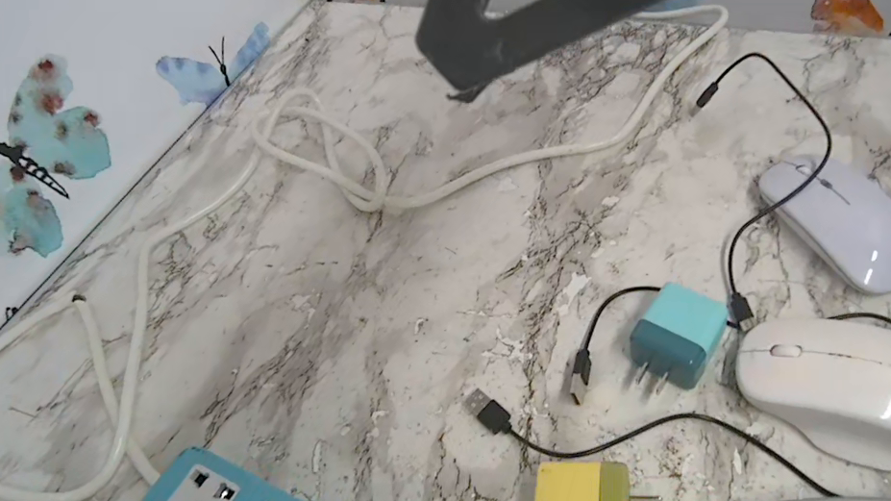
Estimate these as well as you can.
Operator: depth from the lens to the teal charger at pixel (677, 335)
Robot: 0.356 metres
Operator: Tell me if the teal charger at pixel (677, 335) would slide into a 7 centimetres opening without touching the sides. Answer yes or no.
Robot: Yes
